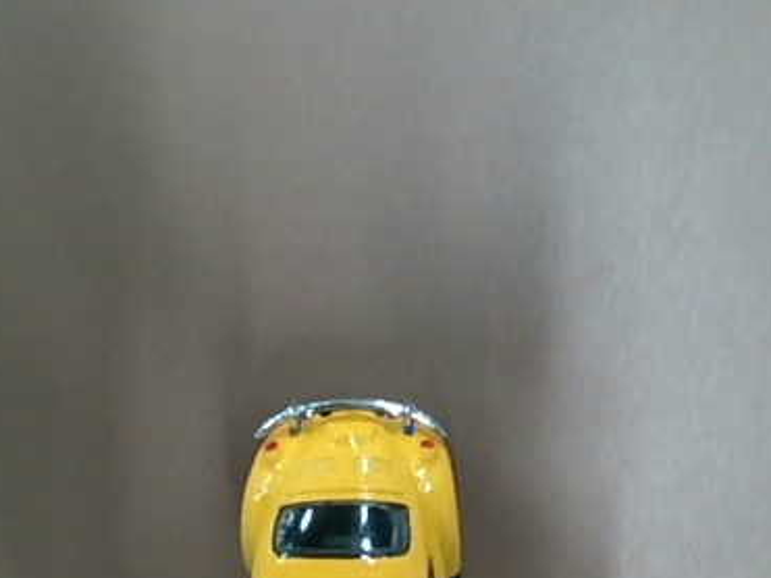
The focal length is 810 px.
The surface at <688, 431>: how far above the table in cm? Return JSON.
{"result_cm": 0.0}
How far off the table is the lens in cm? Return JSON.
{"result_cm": 17.0}
